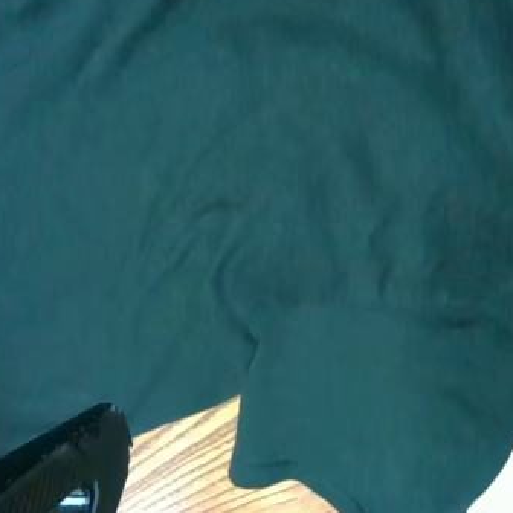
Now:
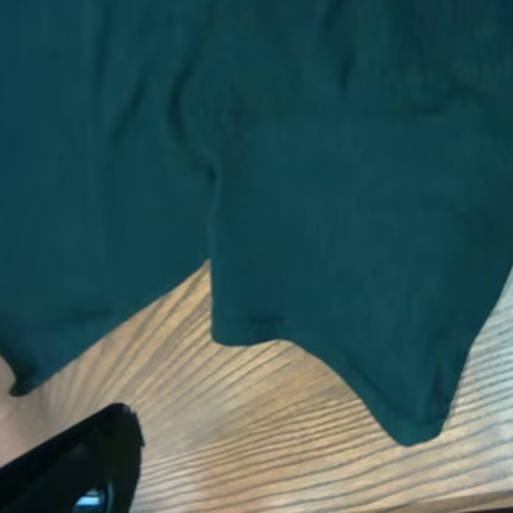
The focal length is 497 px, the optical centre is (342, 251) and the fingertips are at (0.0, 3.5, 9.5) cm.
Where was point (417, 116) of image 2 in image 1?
[442, 326]
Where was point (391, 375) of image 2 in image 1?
out of view
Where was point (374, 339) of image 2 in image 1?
[383, 491]
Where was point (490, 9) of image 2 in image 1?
out of view
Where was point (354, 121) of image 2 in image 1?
[388, 318]
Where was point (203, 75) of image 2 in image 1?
[251, 255]
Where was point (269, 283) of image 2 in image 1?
[288, 430]
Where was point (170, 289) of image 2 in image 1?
[183, 416]
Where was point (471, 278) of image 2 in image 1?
[475, 458]
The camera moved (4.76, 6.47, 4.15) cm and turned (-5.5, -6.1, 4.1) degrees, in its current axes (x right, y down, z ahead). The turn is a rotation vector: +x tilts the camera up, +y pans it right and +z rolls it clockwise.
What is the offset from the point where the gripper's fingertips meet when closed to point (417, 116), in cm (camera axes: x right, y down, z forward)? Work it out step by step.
Same point in image 1: (442, 326)
Lens distortion: small
With the camera's turn undone = (442, 326) rotated by (5.5, 6.1, -4.1) degrees = (501, 270)
Shift in y = 270 - 116 = 154 px
Pixels from centre = 270 - 251 = 19 px
Depth = (focal length * move down - pixels from centre * move ahead) / shift = (497 * 6.47 - 19 * 4.15) / 154 = (3215.59 - 78.85) / 154 = 3136.74 / 154 = 20.4 cm
Right of the camera = (x - centre x) * depth / focal length = (417 - 342) * 20.4 / 497 = 3.1 cm
Down from the camera = (y - centre y) * depth / focal length = (116 - 251) * 20.4 / 497 = -5.5 cm
Offset = (right, down, depth) - fingertips = (3.1, -5.5, 20.4) - (0.0, 3.5, 9.5) = (3.1, -9.0, 10.9) cm
Is that point where the fingertips would close? no
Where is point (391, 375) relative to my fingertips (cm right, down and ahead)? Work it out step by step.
Same point in image 1: out of view, so can't triangulate
Estimated depth ~ 25.0 cm
Right of the camera = (x - centre x) * depth / focal length = (391 - 342) * 25.0 / 497 = 2.5 cm
Down from the camera = (y - centre y) * depth / focal length = (375 - 251) * 25.0 / 497 = 6.2 cm
Offset = (right, down, depth) - fingertips = (2.5, 6.2, 25.0) - (0.0, 3.5, 9.5) = (2.5, 2.7, 15.5) cm
Is that point where the fingertips would close? no
